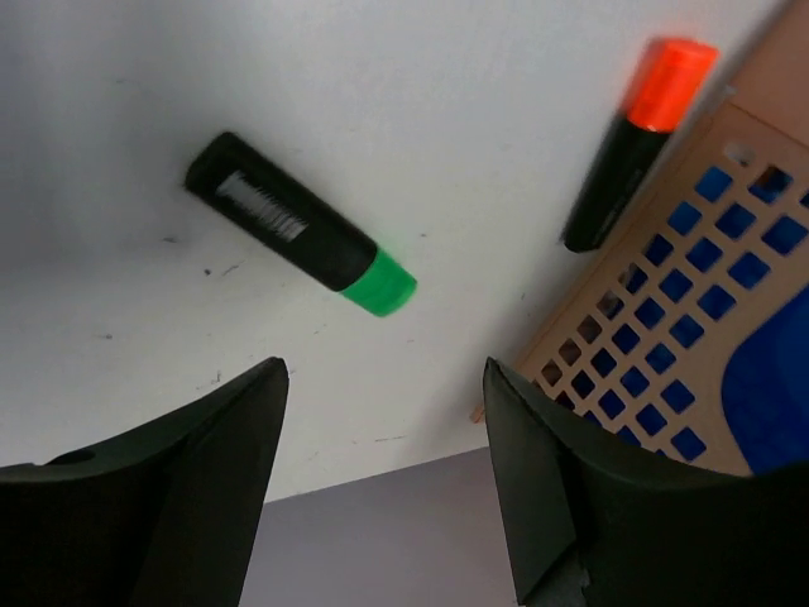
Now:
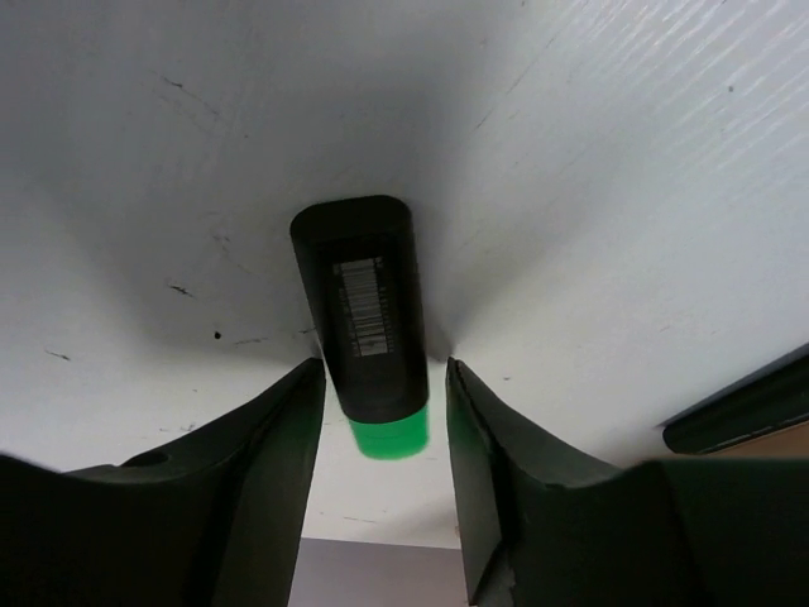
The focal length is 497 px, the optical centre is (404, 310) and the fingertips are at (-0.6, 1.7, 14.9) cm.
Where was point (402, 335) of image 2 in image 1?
[309, 207]
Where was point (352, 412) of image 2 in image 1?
[330, 284]
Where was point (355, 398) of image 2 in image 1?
[323, 271]
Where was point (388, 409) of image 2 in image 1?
[352, 265]
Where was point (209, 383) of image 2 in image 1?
[217, 323]
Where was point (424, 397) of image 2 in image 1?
[371, 242]
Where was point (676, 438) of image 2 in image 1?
[574, 240]
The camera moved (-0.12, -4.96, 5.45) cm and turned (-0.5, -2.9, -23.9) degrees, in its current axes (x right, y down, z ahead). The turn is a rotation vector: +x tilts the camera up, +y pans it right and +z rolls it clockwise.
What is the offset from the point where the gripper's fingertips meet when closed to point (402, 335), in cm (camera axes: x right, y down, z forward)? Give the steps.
In image 1: (309, 207)
Lens distortion: small
With the camera's turn undone = (309, 207) rotated by (0.5, 2.9, 23.9) degrees = (384, 179)
Parallax in y = 179 - 335 = -156 px
Pixels from centre = 179 - 310 = -131 px
Depth = (focal length * move down - pixels from centre * move ahead) / parallax = (497 * (-4.96) - (-131) * 5.45) / (-156) = (-2465.12 - (-713.95)) / (-156) = -1751.17 / (-156) = 11.2 cm
Right of the camera = (x - centre x) * depth / focal length = (402 - 404) * 11.2 / 497 = 0.0 cm
Down from the camera = (y - centre y) * depth / focal length = (335 - 310) * 11.2 / 497 = 0.6 cm
Offset = (right, down, depth) - fingertips = (0.0, 0.6, 11.2) - (-0.6, 1.7, 14.9) = (0.6, -1.1, -3.7) cm
If I closed now, would that point be between the fingertips? no
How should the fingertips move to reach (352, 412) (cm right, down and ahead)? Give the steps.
In image 1: (330, 284)
Lens distortion: small
With the camera's turn undone = (330, 284) rotated by (0.5, 2.9, 23.9) degrees = (372, 257)
Parallax in y = 257 - 412 = -155 px
Pixels from centre = 257 - 310 = -53 px
Depth = (focal length * move down - pixels from centre * move ahead) / parallax = (497 * (-4.96) - (-53) * 5.45) / (-155) = (-2465.12 - (-288.85)) / (-155) = -2176.27 / (-155) = 14.0 cm
Right of the camera = (x - centre x) * depth / focal length = (352 - 404) * 14.0 / 497 = -1.5 cm
Down from the camera = (y - centre y) * depth / focal length = (412 - 310) * 14.0 / 497 = 2.9 cm
Offset = (right, down, depth) - fingertips = (-1.5, 2.9, 14.0) - (-0.6, 1.7, 14.9) = (-0.9, 1.2, -0.9) cm
If I closed now, would that point be between the fingertips? yes
